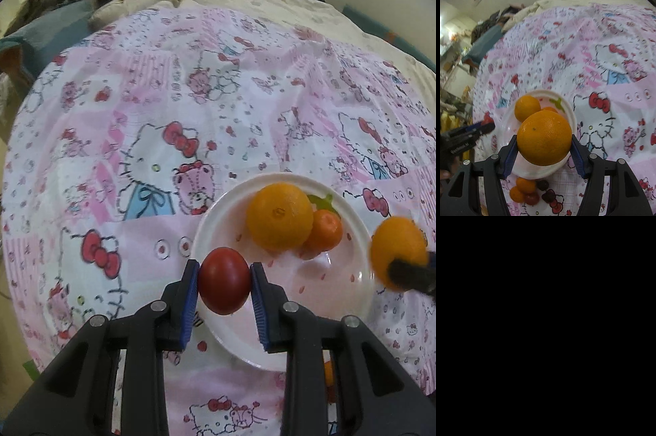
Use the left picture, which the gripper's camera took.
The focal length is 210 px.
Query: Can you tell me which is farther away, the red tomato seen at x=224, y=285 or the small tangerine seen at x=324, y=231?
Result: The small tangerine.
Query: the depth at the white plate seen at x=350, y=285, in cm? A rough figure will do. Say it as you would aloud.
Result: Nineteen centimetres.
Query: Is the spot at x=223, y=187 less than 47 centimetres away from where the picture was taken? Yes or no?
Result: Yes.
